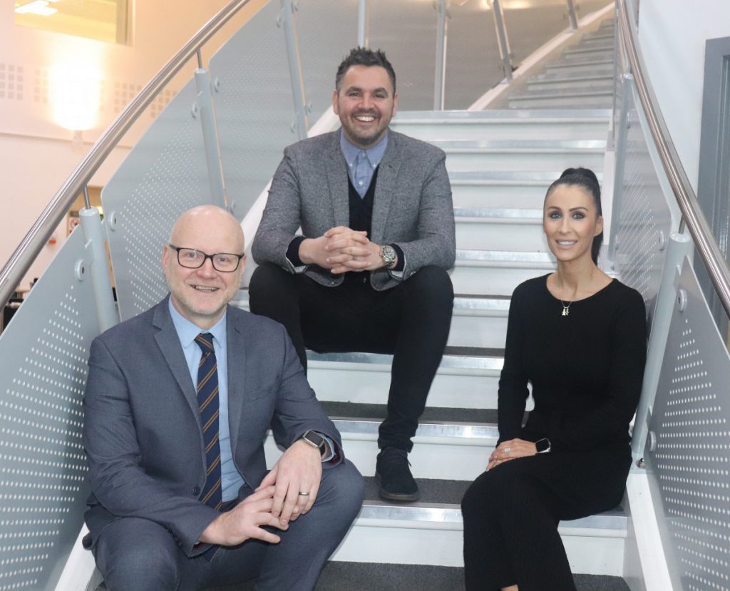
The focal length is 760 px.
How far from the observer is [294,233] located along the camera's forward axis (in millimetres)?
2537

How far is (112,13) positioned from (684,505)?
799 cm

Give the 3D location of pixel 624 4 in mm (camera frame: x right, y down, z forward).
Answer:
(1024, -1146, 3012)

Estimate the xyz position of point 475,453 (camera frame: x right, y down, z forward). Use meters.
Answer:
(0.33, 0.47, 2.26)

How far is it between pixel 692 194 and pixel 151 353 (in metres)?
1.33

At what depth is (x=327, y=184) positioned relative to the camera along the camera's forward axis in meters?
2.54

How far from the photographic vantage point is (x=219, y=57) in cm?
300

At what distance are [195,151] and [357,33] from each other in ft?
6.88

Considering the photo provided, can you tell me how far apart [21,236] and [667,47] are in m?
5.83

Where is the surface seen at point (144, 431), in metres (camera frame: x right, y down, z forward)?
(-0.49, 0.30, 1.71)

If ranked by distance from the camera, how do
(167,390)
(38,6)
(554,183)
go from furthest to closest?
(38,6)
(554,183)
(167,390)

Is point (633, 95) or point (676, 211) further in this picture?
point (633, 95)

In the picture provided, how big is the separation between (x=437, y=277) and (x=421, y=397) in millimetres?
357

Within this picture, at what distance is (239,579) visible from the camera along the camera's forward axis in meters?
1.77

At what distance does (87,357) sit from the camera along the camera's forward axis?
1936 mm

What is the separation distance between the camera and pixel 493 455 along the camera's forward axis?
1964 millimetres

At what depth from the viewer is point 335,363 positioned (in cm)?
255

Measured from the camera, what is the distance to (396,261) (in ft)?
7.34

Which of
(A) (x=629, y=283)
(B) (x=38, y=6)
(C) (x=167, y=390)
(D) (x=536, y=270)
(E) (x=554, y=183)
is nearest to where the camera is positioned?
(C) (x=167, y=390)

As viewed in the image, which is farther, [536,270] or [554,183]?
[536,270]

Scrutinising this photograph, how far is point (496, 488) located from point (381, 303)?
0.74m

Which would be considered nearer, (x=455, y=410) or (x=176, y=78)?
(x=455, y=410)

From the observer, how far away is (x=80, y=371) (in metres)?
1.88
